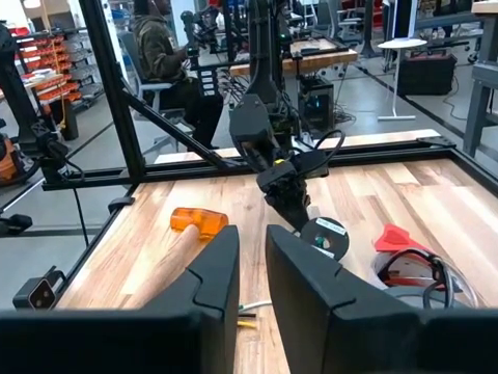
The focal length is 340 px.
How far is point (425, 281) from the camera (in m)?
0.400
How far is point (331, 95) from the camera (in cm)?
268.7
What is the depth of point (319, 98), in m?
2.711
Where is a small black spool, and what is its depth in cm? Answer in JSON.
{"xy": [323, 230], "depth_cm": 49.1}
